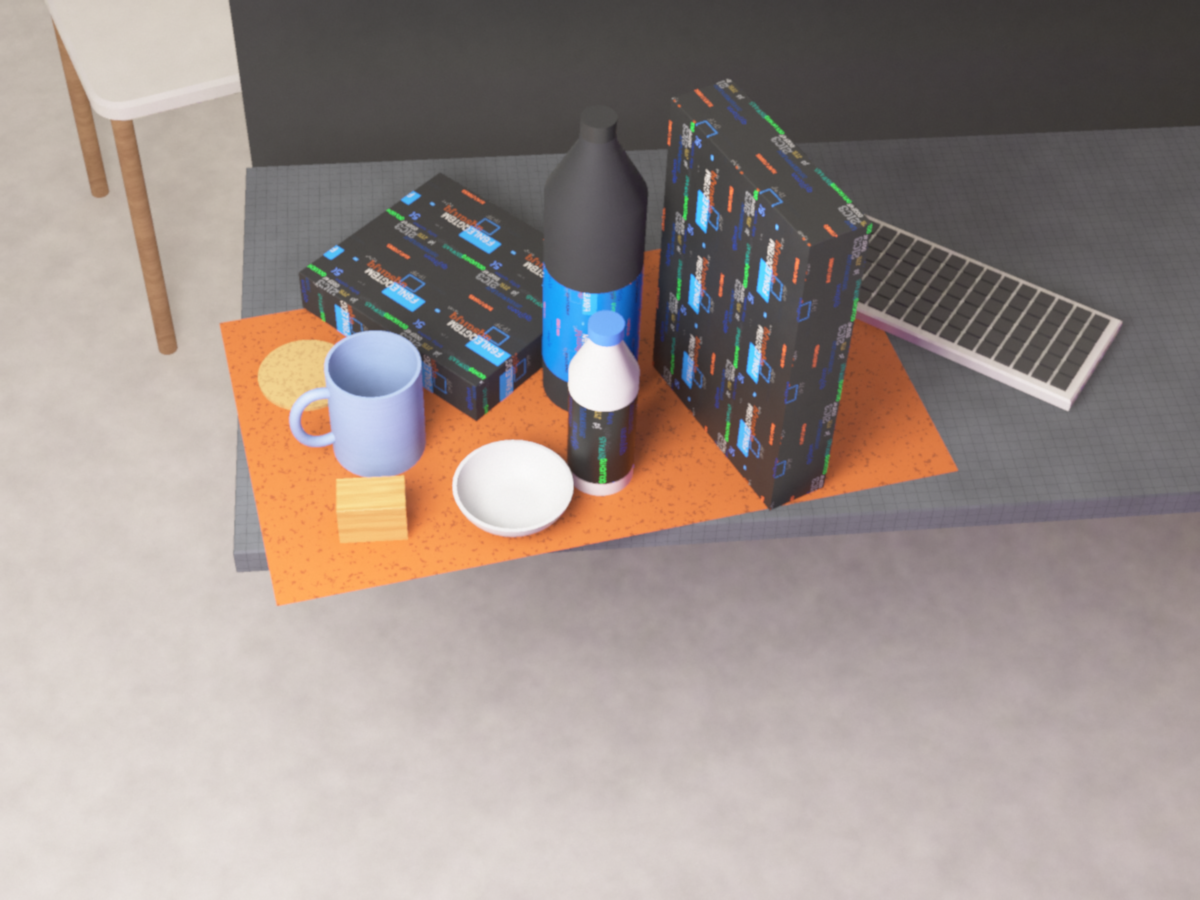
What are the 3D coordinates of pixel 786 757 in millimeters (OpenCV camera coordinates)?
(231, 381, 2311)

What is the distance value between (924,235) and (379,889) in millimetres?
978

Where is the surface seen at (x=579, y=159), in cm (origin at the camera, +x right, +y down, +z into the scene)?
(-1.7, -23.8, 152.9)

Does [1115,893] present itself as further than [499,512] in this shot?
Yes

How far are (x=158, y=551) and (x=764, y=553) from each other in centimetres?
81.4

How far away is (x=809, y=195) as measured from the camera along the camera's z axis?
1.451 m

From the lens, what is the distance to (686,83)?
2103 millimetres

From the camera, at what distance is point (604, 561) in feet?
8.227

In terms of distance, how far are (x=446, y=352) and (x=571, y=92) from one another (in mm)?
516

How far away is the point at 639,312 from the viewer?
1.661 m

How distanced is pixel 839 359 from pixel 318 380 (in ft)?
1.632

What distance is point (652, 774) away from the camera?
2.290 meters

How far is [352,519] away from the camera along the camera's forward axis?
158.7 centimetres

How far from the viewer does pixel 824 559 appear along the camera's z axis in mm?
2521

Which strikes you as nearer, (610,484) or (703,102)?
(703,102)

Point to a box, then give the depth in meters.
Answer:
(442,291), 1.752 meters

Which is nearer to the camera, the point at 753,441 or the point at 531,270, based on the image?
the point at 753,441

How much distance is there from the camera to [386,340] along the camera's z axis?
1642 mm

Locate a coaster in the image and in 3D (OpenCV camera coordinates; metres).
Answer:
(294,373), at (-0.284, -0.071, 1.736)
